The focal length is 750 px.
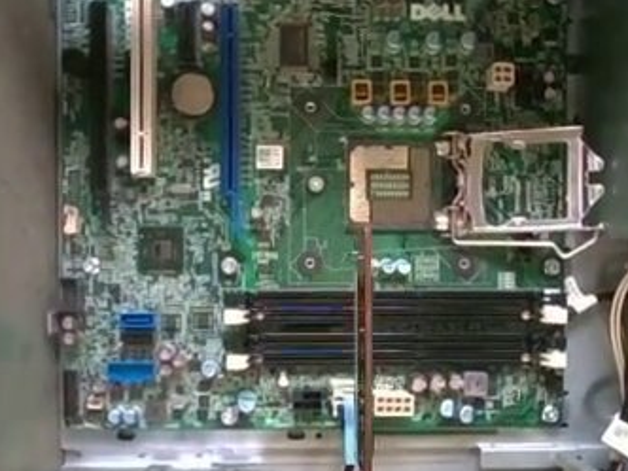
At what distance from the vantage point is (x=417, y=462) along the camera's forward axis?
0.374 m

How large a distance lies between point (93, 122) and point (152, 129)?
0.030 metres

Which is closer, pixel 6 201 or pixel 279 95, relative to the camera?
pixel 6 201

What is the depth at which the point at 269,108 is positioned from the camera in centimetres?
36.9

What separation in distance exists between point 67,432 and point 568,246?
0.262 m

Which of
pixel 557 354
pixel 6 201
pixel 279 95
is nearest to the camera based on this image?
pixel 6 201

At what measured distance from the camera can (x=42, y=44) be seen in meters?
0.354

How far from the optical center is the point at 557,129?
0.352 m

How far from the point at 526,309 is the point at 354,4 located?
169mm

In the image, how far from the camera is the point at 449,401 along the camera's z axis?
0.354 m

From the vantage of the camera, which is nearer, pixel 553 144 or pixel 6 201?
pixel 6 201

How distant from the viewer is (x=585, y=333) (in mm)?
376

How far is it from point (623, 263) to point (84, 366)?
274 millimetres

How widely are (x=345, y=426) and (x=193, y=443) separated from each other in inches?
3.12

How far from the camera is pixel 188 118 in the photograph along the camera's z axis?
367 millimetres

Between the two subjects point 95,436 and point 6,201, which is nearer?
point 6,201

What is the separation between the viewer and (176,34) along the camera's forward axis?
364 mm

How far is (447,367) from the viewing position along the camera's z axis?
358 mm

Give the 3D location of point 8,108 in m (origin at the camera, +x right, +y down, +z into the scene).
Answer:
(-0.125, -0.052, 0.311)

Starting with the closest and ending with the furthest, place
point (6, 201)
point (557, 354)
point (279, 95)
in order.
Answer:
1. point (6, 201)
2. point (557, 354)
3. point (279, 95)

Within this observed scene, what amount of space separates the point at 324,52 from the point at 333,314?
5.01 inches

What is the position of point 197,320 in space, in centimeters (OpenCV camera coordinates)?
(-5.6, 4.2, 36.1)

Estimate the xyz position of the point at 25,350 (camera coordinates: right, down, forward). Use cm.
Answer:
(-12.4, 5.0, 31.8)
